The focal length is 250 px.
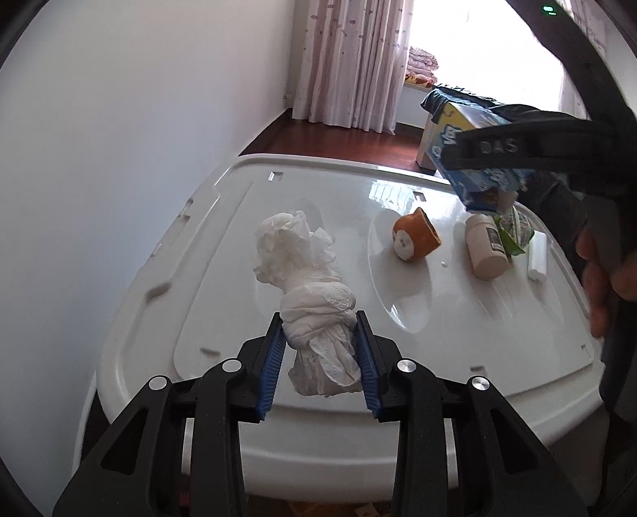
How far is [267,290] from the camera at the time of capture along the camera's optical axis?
0.22m

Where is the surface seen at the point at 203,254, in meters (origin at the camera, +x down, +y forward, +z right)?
(-0.005, 0.238, -0.119)

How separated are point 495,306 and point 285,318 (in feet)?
0.80

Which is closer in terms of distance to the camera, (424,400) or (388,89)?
(424,400)

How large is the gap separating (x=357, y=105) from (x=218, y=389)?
6.431 ft

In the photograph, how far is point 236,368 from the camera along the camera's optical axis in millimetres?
73

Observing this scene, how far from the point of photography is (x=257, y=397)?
6.5 centimetres

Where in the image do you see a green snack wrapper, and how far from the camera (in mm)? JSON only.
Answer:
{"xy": [514, 234], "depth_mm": 267}

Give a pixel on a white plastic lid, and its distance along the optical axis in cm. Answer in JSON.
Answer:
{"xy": [221, 247], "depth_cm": 24.8}

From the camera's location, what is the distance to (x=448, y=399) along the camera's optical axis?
2.45 inches

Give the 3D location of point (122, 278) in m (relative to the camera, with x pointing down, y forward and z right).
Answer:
(0.043, 0.433, -0.438)

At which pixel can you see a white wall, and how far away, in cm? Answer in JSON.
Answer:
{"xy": [135, 117], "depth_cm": 36.3}

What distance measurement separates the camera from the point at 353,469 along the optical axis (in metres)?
0.12

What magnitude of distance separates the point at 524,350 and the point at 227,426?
27.8cm

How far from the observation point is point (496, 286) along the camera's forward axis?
246 millimetres

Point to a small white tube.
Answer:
(538, 256)

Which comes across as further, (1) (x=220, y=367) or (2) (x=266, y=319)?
(2) (x=266, y=319)

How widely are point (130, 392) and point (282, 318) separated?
15.1 centimetres

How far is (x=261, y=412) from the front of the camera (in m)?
0.06

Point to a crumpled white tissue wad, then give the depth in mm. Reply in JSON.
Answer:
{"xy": [306, 272], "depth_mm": 113}

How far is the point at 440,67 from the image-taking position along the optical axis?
4.718ft

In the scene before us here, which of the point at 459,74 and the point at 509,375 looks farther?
the point at 459,74

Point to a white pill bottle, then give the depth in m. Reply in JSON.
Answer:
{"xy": [485, 247], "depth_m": 0.244}
